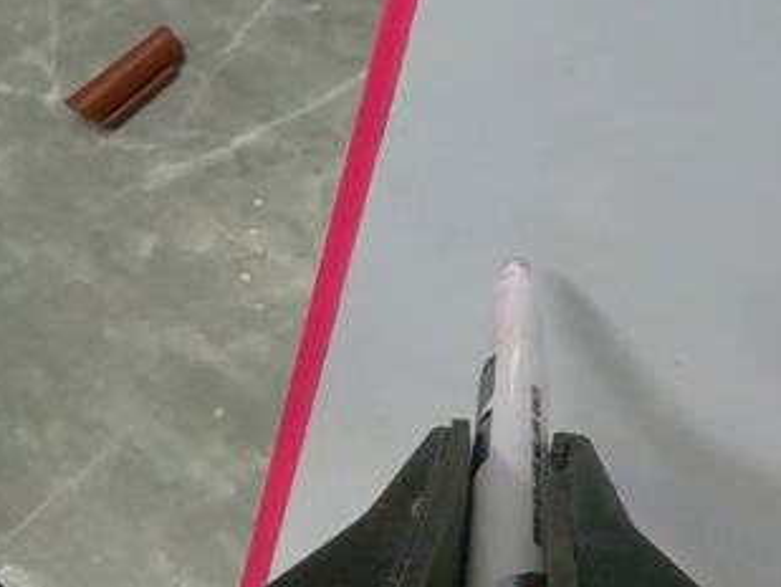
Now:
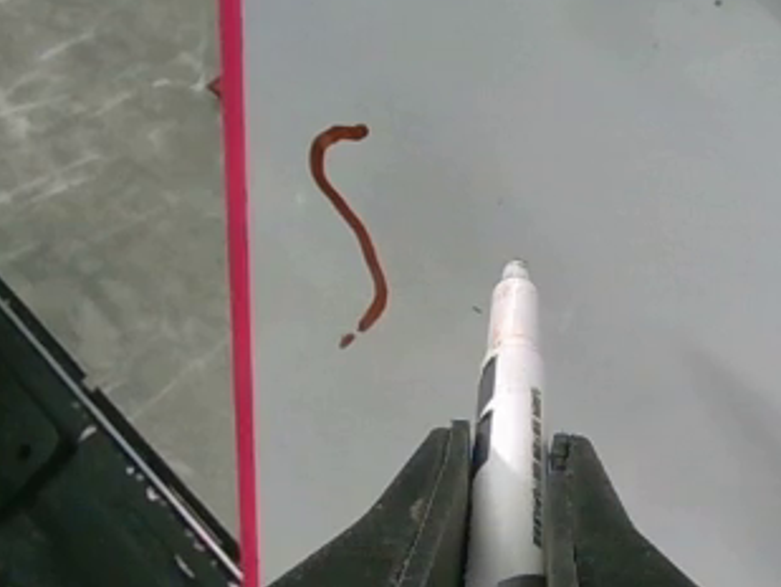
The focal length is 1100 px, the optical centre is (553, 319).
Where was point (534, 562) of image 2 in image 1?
moved
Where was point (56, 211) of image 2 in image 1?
out of view
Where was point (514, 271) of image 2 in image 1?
moved
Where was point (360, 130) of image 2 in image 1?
moved
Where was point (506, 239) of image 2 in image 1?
hidden
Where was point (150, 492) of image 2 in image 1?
out of view
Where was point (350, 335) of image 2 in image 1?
out of view
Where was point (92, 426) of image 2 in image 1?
out of view
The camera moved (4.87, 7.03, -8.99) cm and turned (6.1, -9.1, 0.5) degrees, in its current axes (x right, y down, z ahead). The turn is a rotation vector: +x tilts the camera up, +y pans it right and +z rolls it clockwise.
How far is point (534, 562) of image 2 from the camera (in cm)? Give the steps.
In image 1: it moved, so can't triangulate
Depth ≈ 11.6 cm
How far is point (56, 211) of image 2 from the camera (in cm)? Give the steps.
In image 1: out of view, so can't triangulate
Depth ≈ 47.2 cm
